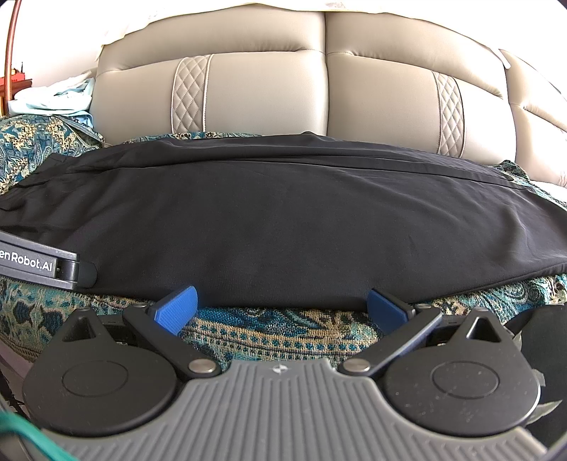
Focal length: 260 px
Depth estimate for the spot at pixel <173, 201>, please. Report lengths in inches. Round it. 9 in
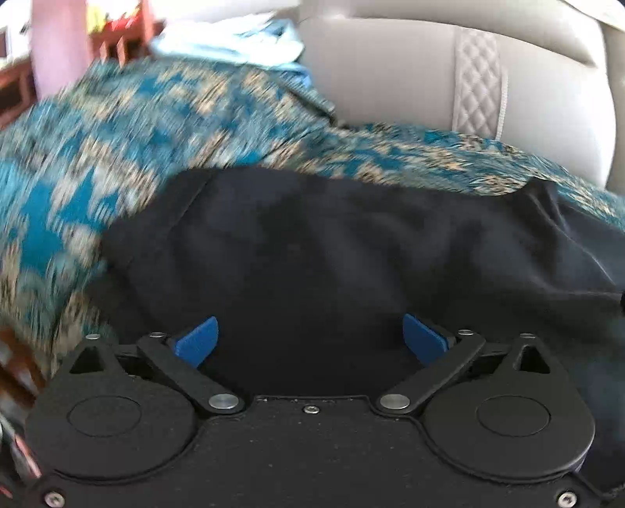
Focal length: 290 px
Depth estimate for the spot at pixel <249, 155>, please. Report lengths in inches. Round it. 14 in
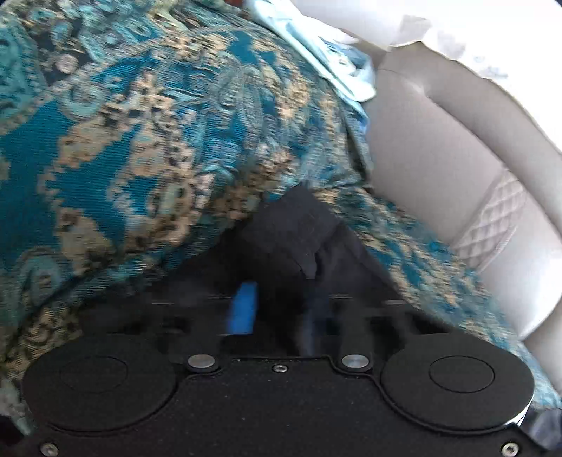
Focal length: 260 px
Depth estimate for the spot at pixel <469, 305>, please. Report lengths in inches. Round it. 12 in
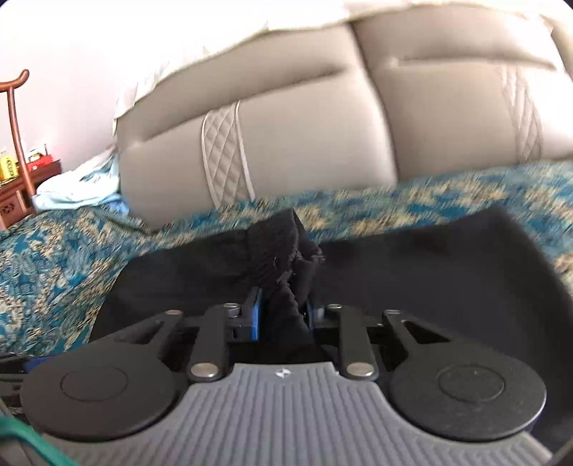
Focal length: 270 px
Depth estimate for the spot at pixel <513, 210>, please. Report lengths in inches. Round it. 9 in
